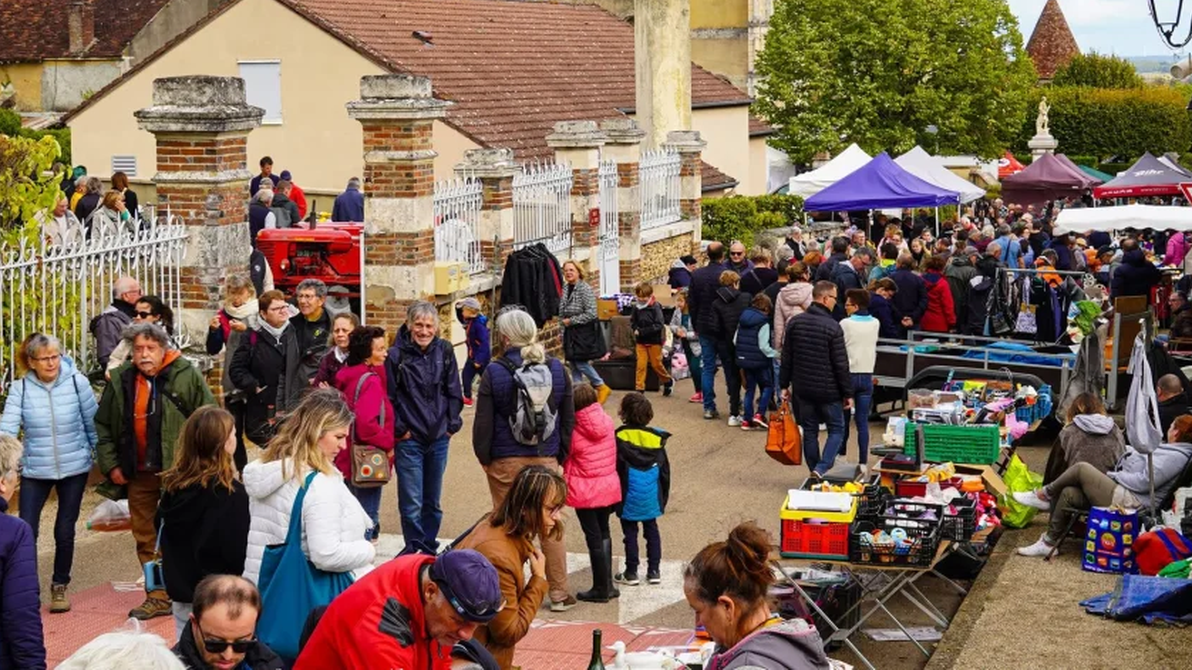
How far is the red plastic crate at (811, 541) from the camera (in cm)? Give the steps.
Endpoints: (779, 537), (849, 541)
Physical size ≈ 39.4 cm
Size in the image = √((849 - 779)² + (541 - 537)²) = 70 px
Focal length ≈ 1500 px
Distance from the camera = focal length · physical size / size in the image = 1500 · 39.4 / 70 = 844.3 cm
